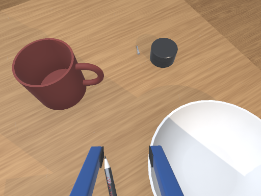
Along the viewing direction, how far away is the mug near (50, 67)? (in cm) 31.3 centimetres
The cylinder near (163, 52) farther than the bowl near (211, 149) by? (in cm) 4.6 centimetres
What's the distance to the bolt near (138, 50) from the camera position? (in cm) 34.5 centimetres
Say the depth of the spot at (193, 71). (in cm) 32.8 centimetres
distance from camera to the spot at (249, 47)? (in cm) 122.5 centimetres
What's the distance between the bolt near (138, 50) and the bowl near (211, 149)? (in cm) 21.4 centimetres
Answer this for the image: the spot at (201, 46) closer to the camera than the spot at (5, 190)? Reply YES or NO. NO
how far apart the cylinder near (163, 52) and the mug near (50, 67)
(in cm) 19.9 centimetres
